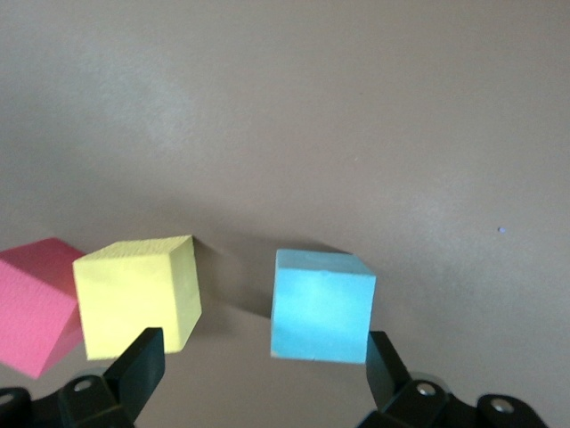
> Is it false that the pink-red block near (31,302) sits left of the photo's centre?
no
> Sweeping sideways from the photo's centre, which direction gets you to the edge without ever passing the pink-red block near (31,302), right or left?
right
> Say the yellow block near (138,300) is blown rightward. Does it drift toward the edge or the middle of the image?
the middle
